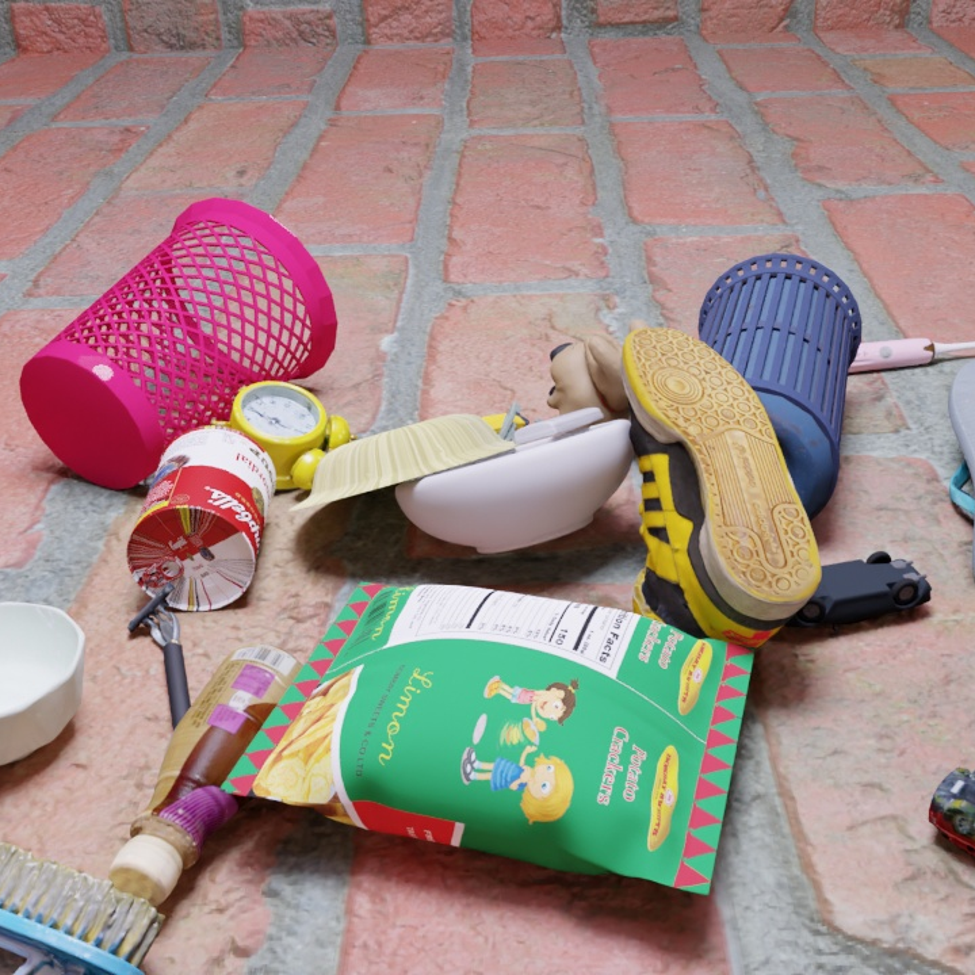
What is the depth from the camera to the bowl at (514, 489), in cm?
89.3
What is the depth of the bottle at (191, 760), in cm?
68.2
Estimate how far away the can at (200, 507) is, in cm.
88.9
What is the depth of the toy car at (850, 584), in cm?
83.0
